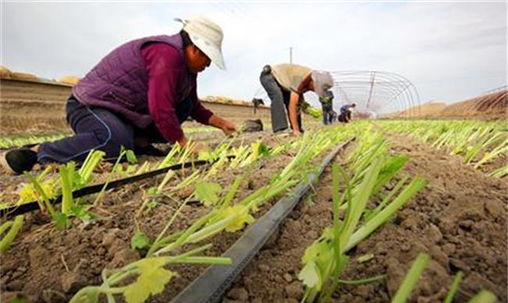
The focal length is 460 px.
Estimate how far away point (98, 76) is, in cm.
250.3
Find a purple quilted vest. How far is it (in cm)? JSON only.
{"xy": [127, 80], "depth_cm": 243.5}
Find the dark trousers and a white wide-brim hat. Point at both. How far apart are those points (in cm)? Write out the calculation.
Dark trousers: pixel (100, 133), depth ~ 244.2 cm
White wide-brim hat: pixel (205, 37), depth ~ 246.6 cm
Gap in the image plane ~ 75.5 cm
Depth gap = 246.6 - 244.2 = 2.4 cm
Straight-line distance = sqrt(gap in the image plane**2 + depth gap**2) = sqrt(75.5**2 + 2.4**2) = 75.5 cm
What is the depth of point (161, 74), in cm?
232.6
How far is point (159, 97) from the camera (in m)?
2.340
